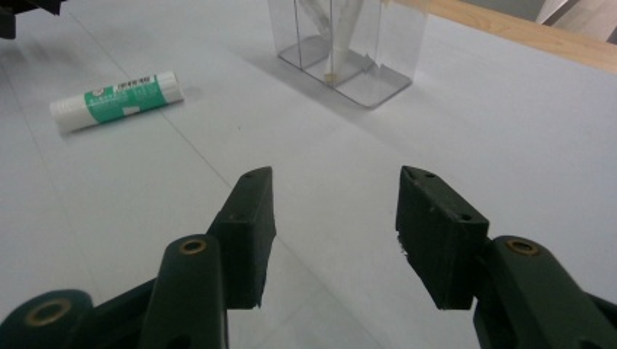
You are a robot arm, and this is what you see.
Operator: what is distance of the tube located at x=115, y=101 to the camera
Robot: Approx. 25.1cm.
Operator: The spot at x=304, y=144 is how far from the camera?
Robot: Approx. 23.2cm.
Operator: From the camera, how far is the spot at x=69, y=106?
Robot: Approx. 24.4cm.
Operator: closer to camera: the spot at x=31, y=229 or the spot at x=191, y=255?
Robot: The spot at x=191, y=255.
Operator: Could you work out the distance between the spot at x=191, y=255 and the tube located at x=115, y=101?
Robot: Approx. 23.8cm.
